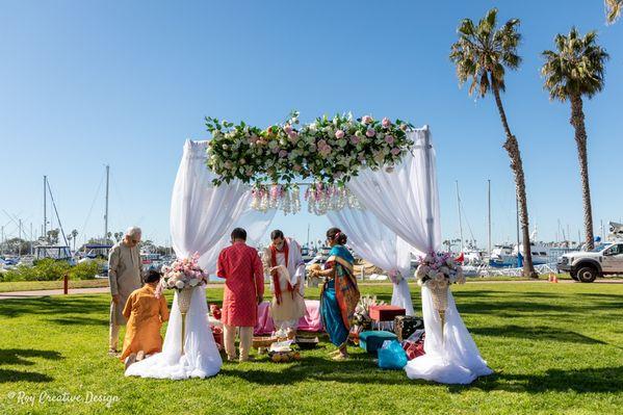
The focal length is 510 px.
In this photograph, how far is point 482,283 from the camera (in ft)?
77.6

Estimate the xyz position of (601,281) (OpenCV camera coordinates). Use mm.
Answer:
(13452, 3422, 23470)

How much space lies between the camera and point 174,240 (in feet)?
23.3

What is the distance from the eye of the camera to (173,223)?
23.6ft

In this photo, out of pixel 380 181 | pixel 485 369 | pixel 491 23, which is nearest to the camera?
pixel 485 369

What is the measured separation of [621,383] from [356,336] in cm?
377

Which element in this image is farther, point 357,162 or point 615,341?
point 615,341

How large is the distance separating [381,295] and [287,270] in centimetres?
819

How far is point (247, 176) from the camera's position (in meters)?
7.13

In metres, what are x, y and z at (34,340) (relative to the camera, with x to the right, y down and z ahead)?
(-4.72, 2.27, 8.65)

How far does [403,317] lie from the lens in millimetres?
7905

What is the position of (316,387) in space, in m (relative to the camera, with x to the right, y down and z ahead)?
(0.06, 1.99, 5.61)

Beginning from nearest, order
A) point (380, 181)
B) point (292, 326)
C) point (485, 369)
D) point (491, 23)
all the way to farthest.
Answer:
point (485, 369), point (380, 181), point (292, 326), point (491, 23)

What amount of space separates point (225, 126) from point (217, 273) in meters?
2.08

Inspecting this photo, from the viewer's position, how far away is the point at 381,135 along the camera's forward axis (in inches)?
267

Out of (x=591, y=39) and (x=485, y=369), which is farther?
(x=591, y=39)

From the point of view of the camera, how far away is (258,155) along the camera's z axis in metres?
7.06

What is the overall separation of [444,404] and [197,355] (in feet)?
10.1

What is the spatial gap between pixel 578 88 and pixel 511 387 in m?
24.0

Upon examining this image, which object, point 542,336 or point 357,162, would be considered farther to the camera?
point 542,336

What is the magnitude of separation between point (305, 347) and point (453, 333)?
8.60ft

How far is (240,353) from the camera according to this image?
708cm

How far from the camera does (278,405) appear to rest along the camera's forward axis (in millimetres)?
4969
